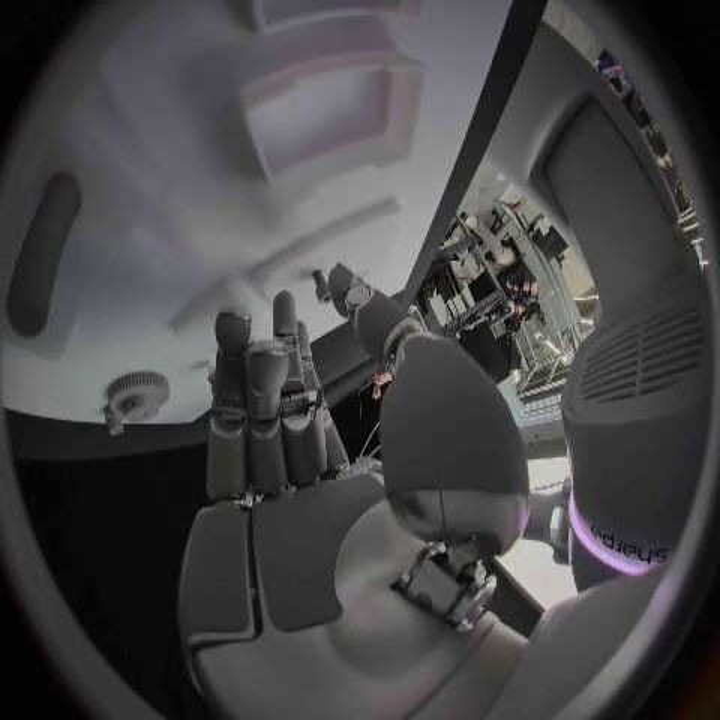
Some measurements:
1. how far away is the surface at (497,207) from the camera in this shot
Roughly 72.5in from the viewpoint.
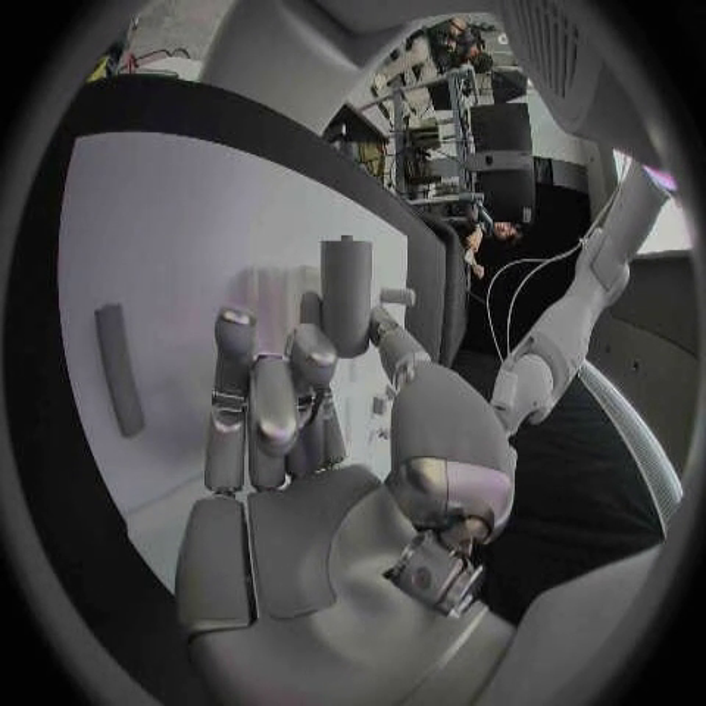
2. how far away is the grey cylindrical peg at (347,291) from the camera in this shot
Roughly 4.4in from the viewpoint.
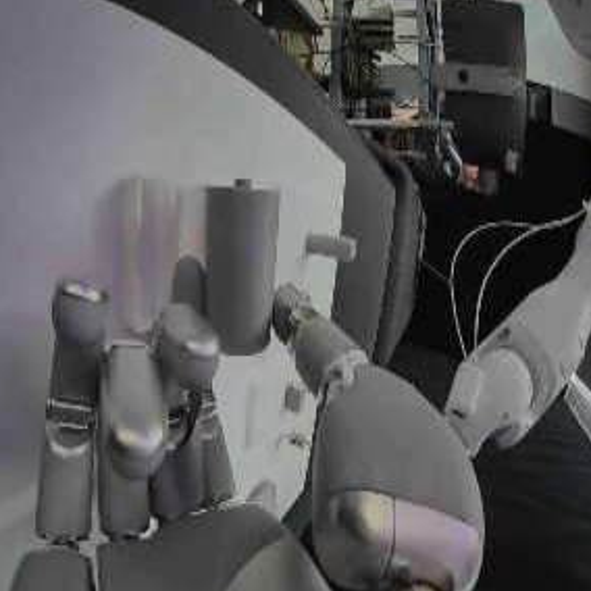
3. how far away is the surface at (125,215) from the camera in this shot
Roughly 4.4in from the viewpoint.
